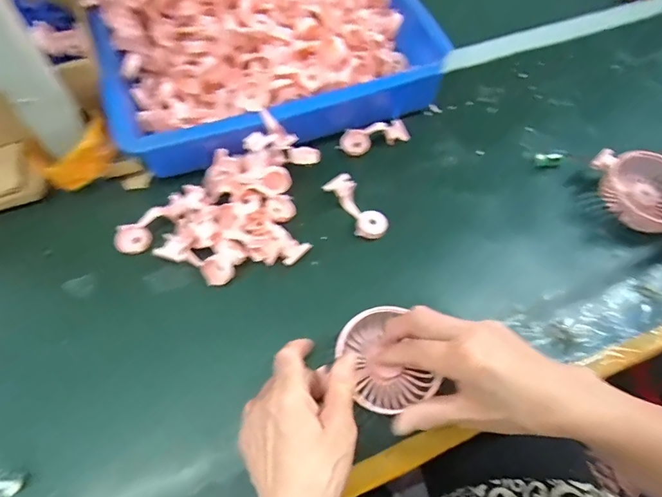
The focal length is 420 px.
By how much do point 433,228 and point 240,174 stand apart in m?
0.26

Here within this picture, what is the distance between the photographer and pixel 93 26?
0.49 m

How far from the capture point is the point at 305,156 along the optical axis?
43.4 centimetres

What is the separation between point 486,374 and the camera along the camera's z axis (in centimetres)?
30.0

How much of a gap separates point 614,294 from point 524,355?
0.583 ft

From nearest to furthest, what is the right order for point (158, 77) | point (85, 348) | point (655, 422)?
point (655, 422) → point (158, 77) → point (85, 348)

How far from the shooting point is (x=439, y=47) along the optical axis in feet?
1.62

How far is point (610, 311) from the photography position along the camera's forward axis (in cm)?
41.8

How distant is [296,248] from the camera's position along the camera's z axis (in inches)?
16.66

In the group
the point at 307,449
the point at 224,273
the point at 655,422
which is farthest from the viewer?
the point at 224,273

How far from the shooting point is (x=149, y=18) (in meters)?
0.50

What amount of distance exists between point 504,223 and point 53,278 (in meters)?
0.53

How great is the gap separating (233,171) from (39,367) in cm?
36.2

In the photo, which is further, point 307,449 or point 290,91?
point 290,91

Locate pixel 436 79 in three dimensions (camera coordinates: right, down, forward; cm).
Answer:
(12.3, -19.6, 49.3)

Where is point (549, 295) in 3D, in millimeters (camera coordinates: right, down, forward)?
(264, 57, 512)

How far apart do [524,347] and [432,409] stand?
0.09m

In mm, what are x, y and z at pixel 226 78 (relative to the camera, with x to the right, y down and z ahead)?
(-119, -194, 485)

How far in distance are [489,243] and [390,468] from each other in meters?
0.29

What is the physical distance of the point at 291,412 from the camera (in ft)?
0.95

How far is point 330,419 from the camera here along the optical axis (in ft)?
1.00

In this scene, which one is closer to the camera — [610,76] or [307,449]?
[307,449]

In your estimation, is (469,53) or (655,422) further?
(469,53)
